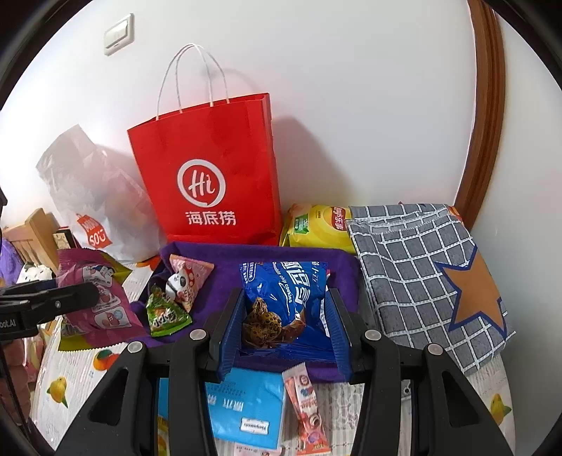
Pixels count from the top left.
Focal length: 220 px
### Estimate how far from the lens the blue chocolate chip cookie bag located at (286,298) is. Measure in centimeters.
10.7 cm

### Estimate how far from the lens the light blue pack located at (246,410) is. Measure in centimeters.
15.6 cm

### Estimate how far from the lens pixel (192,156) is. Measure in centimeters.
27.7 cm

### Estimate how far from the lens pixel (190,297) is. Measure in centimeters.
29.9 cm

